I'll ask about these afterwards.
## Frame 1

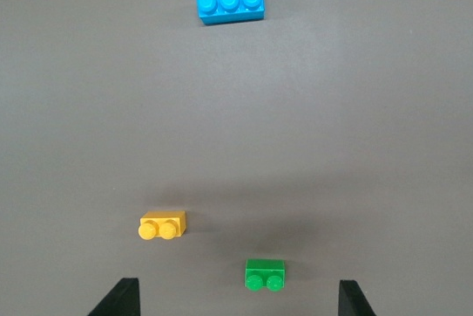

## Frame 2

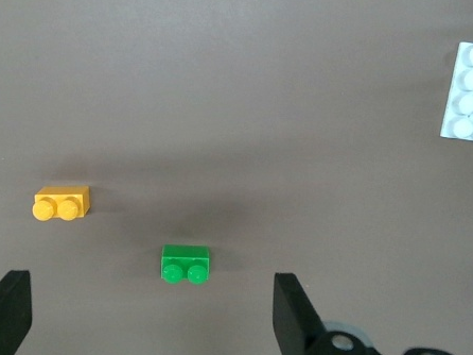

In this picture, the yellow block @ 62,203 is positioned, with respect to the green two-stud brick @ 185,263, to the left.
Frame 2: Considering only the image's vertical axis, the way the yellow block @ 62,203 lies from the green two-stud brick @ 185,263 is up.
